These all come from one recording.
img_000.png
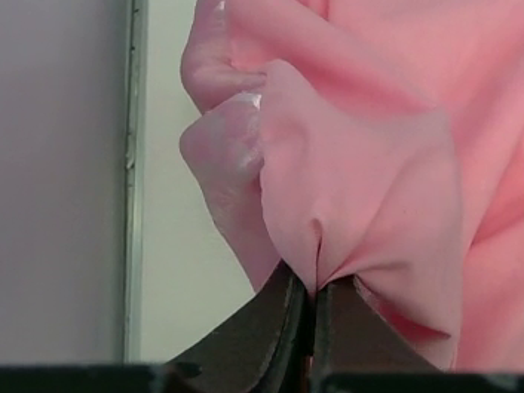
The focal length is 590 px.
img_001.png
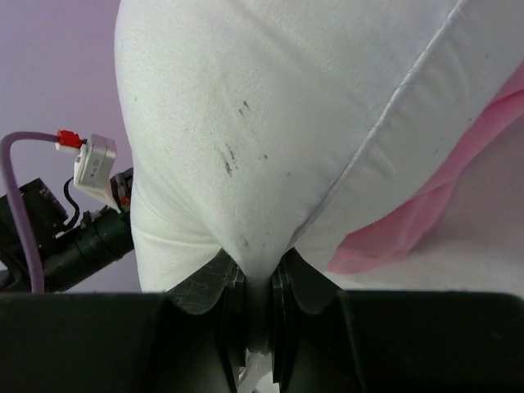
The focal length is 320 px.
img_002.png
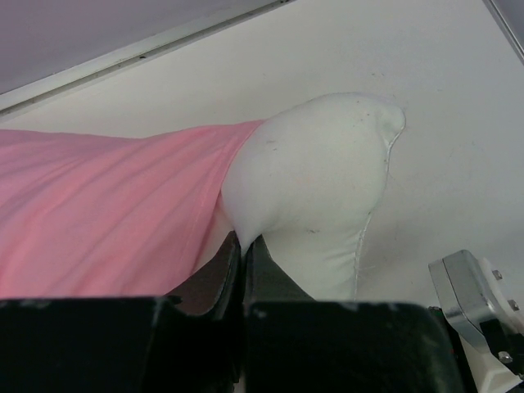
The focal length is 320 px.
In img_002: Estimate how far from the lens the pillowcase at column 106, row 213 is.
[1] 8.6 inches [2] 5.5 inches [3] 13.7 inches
3
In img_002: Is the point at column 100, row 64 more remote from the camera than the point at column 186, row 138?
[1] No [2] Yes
2
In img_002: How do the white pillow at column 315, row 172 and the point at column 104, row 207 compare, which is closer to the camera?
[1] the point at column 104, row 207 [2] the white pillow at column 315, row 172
2
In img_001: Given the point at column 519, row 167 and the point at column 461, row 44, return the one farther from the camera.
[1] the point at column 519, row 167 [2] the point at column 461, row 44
1
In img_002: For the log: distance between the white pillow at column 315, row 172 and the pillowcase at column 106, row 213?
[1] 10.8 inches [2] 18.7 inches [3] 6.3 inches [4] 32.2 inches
1
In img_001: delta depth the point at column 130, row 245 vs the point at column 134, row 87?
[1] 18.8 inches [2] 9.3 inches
2
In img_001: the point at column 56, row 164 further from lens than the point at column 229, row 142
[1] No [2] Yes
2
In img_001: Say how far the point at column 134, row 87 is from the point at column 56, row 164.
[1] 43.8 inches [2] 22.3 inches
2
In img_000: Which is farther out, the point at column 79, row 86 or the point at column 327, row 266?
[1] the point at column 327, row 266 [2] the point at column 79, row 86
2
